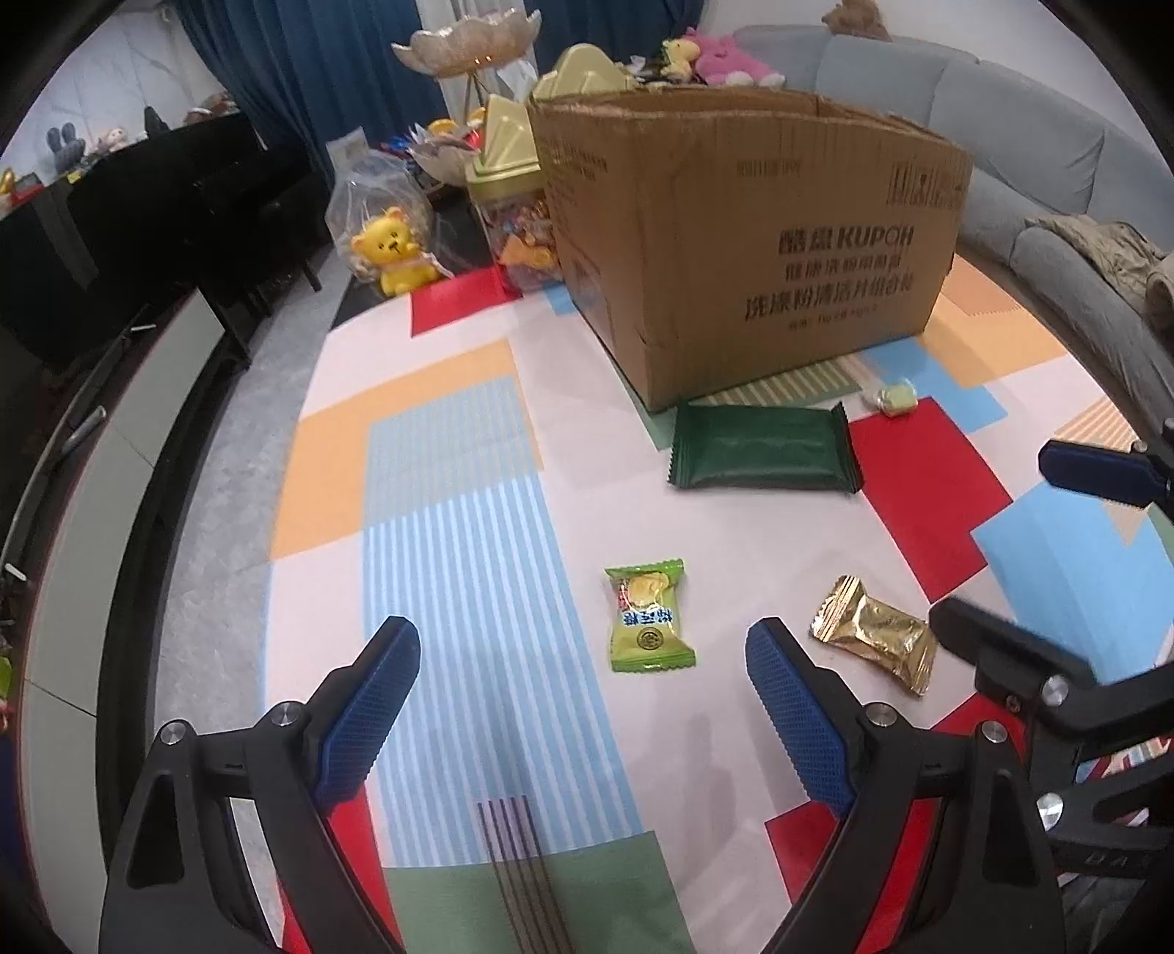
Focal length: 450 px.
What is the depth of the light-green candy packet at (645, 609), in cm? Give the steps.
True size ≈ 4.1 cm
Edge pixels: (639, 566), (654, 671)
Size in pixels = √((654 − 639)² + (671 − 566)²) = 106 px
Distance = focal length × true size ÷ size in pixels = 450 × 4.1 ÷ 106 = 17.4 cm
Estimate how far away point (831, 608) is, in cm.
15.5
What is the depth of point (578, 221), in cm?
20.9
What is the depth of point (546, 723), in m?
0.16
